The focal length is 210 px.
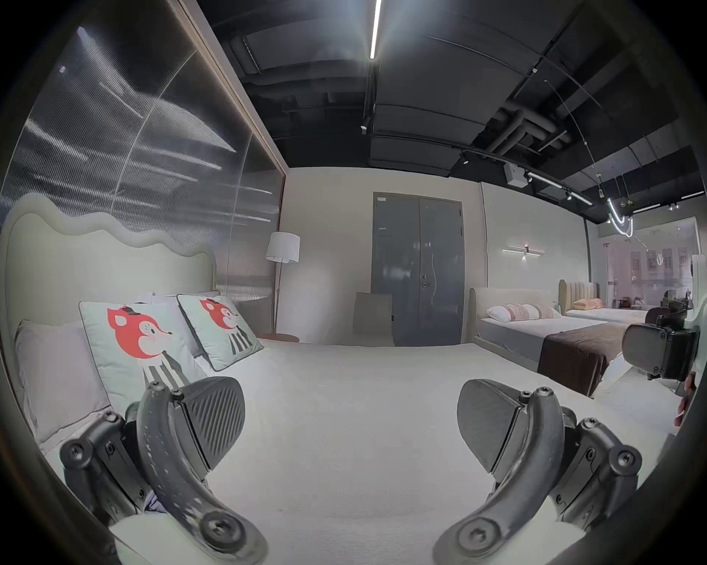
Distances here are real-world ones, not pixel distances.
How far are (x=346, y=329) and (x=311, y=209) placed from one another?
1.81 meters

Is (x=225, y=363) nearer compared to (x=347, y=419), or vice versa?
(x=347, y=419)

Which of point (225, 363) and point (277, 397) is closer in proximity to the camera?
point (277, 397)

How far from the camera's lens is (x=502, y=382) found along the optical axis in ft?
2.28

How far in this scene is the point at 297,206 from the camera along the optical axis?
2.96 meters

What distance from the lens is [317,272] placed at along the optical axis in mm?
2913

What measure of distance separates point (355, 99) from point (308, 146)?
1.12 m

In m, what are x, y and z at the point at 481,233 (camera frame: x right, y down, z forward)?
(2.097, -0.798, 2.991)

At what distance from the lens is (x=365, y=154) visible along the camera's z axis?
2962 millimetres

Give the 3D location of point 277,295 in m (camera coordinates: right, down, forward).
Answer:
(-1.090, 0.193, 2.877)

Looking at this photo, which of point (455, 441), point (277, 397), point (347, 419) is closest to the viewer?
point (455, 441)

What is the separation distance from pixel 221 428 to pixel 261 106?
158.39 inches

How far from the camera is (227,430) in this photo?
0.241 ft

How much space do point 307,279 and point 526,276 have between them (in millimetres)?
3729

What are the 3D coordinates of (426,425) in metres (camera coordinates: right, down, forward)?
(0.212, 0.413, 0.494)

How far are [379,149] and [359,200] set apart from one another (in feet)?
2.68

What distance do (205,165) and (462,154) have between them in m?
2.79

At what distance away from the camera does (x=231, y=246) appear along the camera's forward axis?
1.75m

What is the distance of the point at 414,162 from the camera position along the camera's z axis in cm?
277.3

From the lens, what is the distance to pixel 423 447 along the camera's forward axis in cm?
39.6

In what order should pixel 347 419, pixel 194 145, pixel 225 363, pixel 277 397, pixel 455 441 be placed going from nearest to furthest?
pixel 455 441, pixel 347 419, pixel 277 397, pixel 225 363, pixel 194 145

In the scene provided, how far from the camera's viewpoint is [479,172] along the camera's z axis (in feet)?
9.94

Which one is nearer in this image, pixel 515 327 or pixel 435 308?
pixel 515 327
